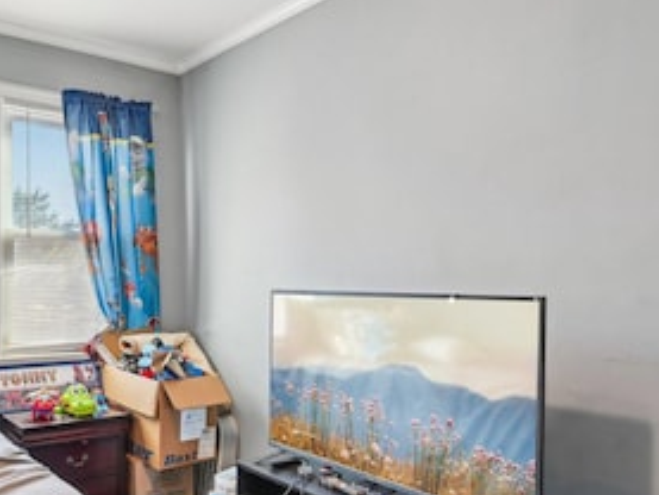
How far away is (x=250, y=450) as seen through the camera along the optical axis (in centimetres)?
328

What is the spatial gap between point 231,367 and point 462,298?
1719 millimetres

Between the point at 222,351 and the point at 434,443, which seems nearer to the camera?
the point at 434,443

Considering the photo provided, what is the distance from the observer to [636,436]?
6.68 ft

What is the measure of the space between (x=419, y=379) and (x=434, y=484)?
0.33m

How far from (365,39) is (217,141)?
113 centimetres

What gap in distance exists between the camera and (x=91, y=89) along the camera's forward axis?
11.4ft

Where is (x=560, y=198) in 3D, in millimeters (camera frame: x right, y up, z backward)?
(705, 148, -2231)

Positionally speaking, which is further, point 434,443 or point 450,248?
point 450,248

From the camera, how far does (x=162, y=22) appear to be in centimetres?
326

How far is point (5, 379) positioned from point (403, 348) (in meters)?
2.06

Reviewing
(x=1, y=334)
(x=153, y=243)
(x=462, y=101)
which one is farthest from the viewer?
(x=153, y=243)

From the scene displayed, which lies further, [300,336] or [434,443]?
[300,336]

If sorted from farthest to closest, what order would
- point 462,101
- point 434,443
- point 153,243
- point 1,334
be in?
point 153,243, point 1,334, point 462,101, point 434,443

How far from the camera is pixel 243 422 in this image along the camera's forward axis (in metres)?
3.31

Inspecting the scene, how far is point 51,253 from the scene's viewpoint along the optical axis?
327 cm

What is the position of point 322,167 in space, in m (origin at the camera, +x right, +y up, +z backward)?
(-0.06, 0.36, -3.00)

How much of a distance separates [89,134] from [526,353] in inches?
100

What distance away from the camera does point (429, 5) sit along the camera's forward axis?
261cm

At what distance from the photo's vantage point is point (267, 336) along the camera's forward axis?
3.21m

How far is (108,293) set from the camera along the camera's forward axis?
11.0 feet

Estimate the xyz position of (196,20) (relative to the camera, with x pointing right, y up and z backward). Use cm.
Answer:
(-72, 118, -327)

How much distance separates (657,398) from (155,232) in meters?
2.59
